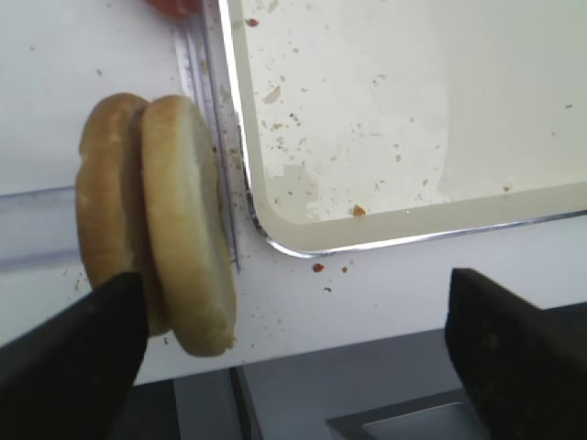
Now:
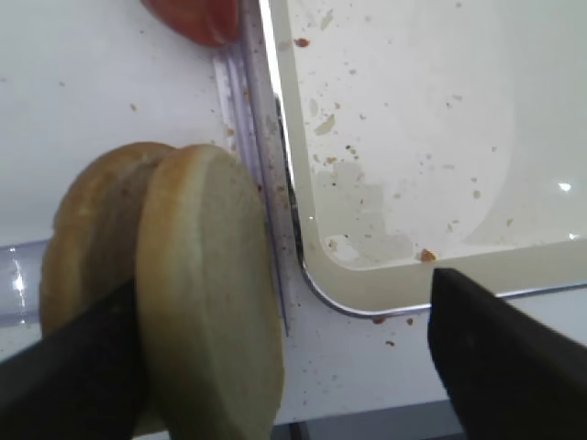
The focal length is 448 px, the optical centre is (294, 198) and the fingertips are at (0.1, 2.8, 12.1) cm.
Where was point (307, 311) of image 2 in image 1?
[255, 262]
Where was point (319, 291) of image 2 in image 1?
[267, 236]
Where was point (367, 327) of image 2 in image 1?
[308, 276]
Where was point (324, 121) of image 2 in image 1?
[271, 91]
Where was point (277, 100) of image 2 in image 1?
[231, 71]
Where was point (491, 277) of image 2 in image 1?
[410, 226]
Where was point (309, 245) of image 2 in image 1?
[258, 199]
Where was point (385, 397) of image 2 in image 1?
[324, 338]
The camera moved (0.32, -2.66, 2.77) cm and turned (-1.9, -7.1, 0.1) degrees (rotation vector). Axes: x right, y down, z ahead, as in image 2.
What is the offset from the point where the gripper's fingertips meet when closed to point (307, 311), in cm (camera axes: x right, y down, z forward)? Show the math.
Same point in image 1: (255, 262)
Lens distortion: small
With the camera's turn undone = (255, 262) rotated by (1.9, 7.1, -0.1) degrees = (311, 247)
Shift in y = 247 − 311 = -64 px
Pixels from centre = 247 − 198 = 49 px
Depth = (focal length × move down − pixels from centre × move ahead) ÷ shift = (448 × (-2.66) − 49 × 2.77) ÷ (-64) = (-1191.68 − 135.73) ÷ (-64) = -1327.41 ÷ (-64) = 20.7 cm
Right of the camera = (x − centre x) × depth ÷ focal length = (307 − 294) × 20.7 ÷ 448 = 0.6 cm
Down from the camera = (y − centre y) × depth ÷ focal length = (311 − 198) × 20.7 ÷ 448 = 5.2 cm
Offset = (right, down, depth) − fingertips = (0.6, 5.2, 20.7) − (0.1, 2.8, 12.1) = (0.5, 2.4, 8.6) cm
Would the fingertips close on that exact spot? no
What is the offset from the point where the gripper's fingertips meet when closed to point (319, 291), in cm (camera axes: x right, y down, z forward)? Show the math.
Same point in image 1: (267, 236)
Lens distortion: small
With the camera's turn undone = (267, 236) rotated by (1.9, 7.1, -0.1) degrees = (323, 221)
Shift in y = 221 − 291 = -70 px
Pixels from centre = 221 − 198 = 23 px
Depth = (focal length × move down − pixels from centre × move ahead) ÷ shift = (448 × (-2.66) − 23 × 2.77) ÷ (-70) = (-1191.68 − 63.71) ÷ (-70) = -1255.39 ÷ (-70) = 17.9 cm
Right of the camera = (x − centre x) × depth ÷ focal length = (319 − 294) × 17.9 ÷ 448 = 1.0 cm
Down from the camera = (y − centre y) × depth ÷ focal length = (291 − 198) × 17.9 ÷ 448 = 3.7 cm
Offset = (right, down, depth) − fingertips = (1.0, 3.7, 17.9) − (0.1, 2.8, 12.1) = (0.9, 0.9, 5.8) cm
Would the fingertips close on that exact spot? no
